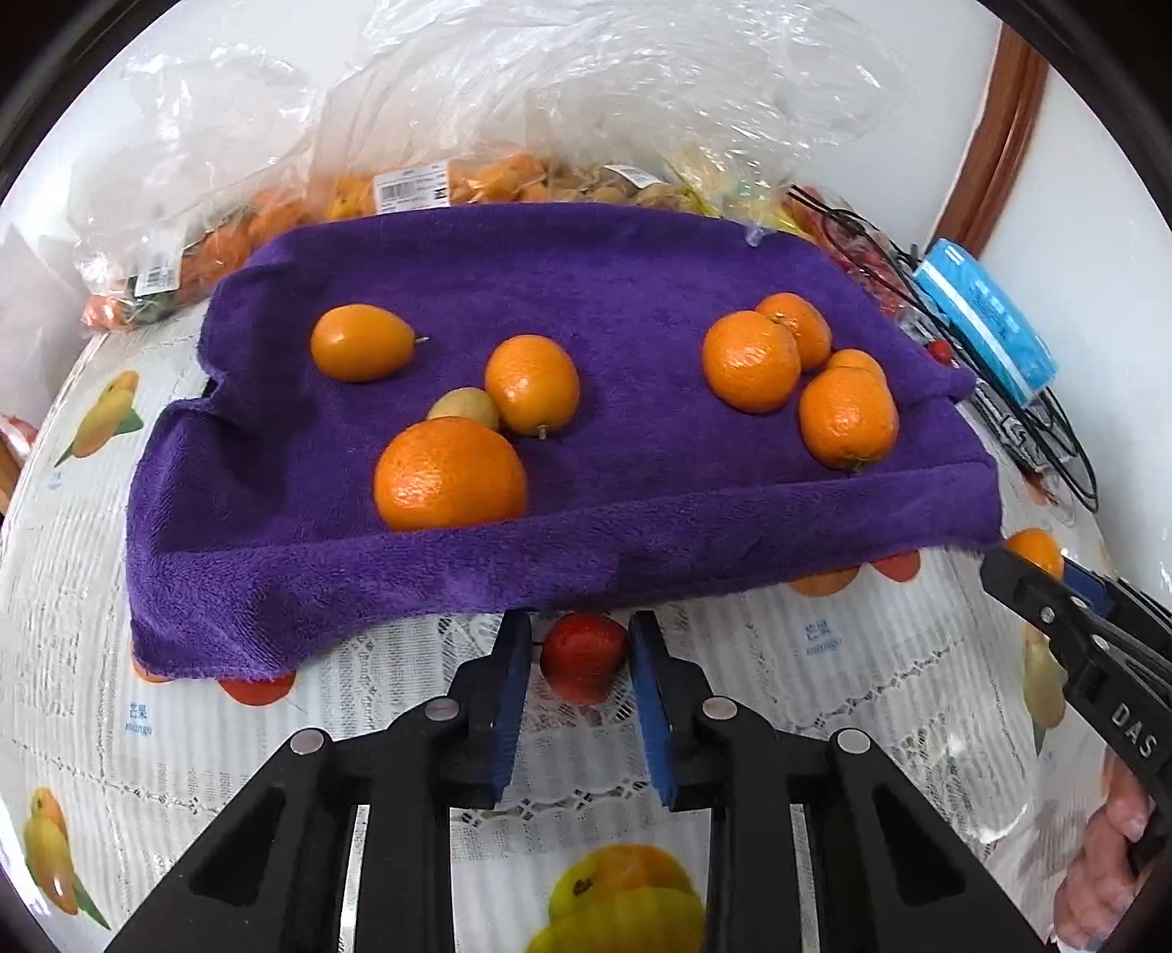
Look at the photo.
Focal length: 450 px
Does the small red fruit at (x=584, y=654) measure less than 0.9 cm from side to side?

no

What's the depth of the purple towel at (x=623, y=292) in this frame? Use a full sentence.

The z-distance from the camera to the purple towel at (x=623, y=292) is 22.1 cm.

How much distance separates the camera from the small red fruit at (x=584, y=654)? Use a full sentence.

Seen from the camera, the small red fruit at (x=584, y=654) lies at a depth of 10.7 cm.

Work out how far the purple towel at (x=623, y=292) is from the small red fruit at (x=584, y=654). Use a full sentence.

The direct distance between the purple towel at (x=623, y=292) and the small red fruit at (x=584, y=654) works out to 19.1 cm.

